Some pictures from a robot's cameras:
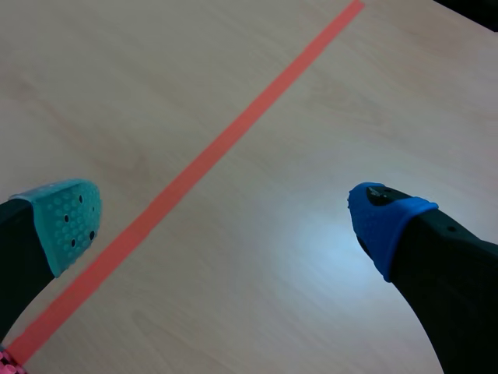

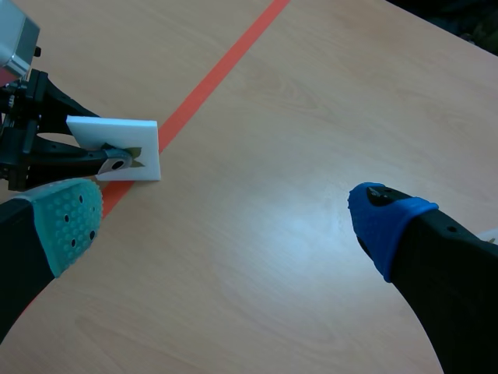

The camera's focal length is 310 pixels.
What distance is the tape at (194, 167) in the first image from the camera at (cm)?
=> 32.6 cm
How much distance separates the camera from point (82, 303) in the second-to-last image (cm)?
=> 26.4 cm
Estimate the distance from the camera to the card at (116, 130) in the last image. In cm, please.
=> 23.8 cm
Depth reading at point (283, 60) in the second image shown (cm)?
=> 41.2 cm
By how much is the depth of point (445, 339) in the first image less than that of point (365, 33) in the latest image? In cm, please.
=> 38.9 cm
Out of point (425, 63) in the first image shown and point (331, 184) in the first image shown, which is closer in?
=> Point (331, 184) in the first image shown
